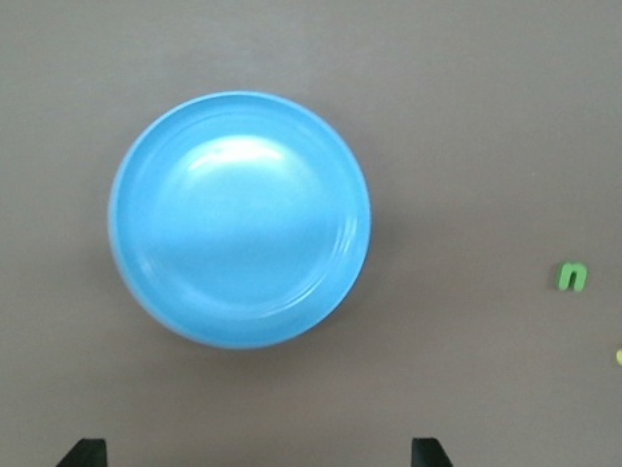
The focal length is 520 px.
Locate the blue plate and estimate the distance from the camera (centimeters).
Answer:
(241,217), 41.4 centimeters

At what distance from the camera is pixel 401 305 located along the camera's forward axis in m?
0.446

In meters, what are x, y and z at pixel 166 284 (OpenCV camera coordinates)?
(-0.115, 0.041, 0.408)

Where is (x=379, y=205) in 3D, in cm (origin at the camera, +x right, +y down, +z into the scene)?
(5.6, -2.3, 43.0)

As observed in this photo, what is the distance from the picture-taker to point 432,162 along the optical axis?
43.0 cm

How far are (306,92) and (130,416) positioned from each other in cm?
30.9

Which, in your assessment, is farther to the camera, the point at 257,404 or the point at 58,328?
the point at 257,404

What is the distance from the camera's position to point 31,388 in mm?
421

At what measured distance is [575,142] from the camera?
1.448ft

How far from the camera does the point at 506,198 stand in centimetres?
44.2

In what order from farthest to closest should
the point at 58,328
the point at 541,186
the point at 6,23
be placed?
1. the point at 541,186
2. the point at 58,328
3. the point at 6,23

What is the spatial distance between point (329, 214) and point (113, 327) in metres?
0.201

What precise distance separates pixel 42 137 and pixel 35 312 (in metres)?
0.141

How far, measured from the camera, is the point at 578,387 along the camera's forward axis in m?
0.479

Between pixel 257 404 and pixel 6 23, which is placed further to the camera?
pixel 257 404

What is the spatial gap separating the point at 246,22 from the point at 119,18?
94mm

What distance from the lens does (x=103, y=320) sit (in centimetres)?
41.9

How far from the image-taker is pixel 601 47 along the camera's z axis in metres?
0.431
